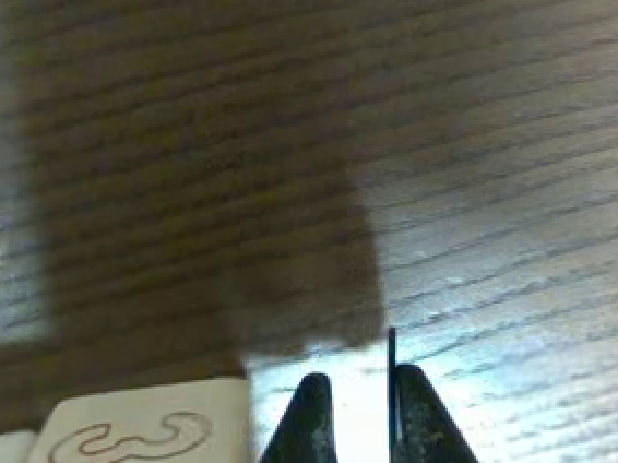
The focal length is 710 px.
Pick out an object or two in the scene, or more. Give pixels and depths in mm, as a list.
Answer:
- pale wooden cube (147,440): 95 mm

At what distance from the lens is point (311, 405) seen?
85 mm

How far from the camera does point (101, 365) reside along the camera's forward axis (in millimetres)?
109

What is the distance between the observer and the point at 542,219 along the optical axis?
0.348 feet

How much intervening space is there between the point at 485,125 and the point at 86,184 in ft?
0.19

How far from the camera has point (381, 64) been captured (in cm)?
9.8

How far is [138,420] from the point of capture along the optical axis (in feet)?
0.33

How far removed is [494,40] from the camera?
0.10m

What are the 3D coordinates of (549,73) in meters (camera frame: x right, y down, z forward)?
(0.035, -0.023, 0.100)

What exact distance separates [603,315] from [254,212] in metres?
0.06

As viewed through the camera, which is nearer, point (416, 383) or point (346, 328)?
point (416, 383)

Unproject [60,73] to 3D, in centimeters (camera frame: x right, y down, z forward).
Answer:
(-3.4, -2.2, 9.7)

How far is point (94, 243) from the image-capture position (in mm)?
103

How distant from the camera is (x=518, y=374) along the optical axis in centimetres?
11.3

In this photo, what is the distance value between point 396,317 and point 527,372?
0.078 ft
